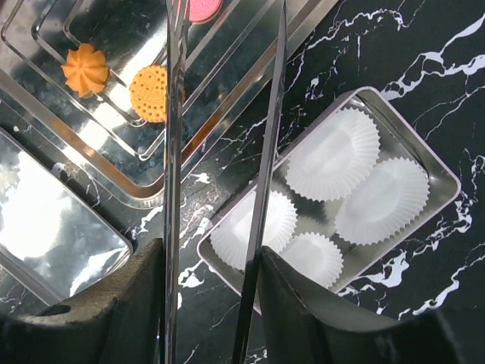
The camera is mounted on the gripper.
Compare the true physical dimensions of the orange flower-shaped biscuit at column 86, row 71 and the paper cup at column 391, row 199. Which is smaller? The orange flower-shaped biscuit.
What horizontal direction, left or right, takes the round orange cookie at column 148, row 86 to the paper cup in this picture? Right.
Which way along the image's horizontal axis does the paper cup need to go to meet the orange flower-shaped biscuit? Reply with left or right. Left.
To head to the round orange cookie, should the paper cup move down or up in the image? Up.
